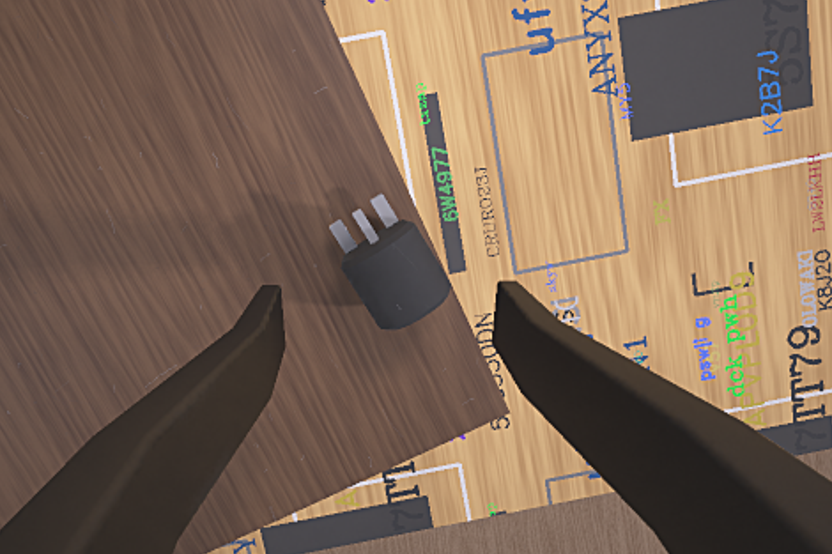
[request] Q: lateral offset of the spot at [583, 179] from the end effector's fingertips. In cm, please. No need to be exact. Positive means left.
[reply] -10
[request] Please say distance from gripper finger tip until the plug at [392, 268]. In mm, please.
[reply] 31
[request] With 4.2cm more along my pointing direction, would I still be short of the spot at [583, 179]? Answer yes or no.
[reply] Yes.
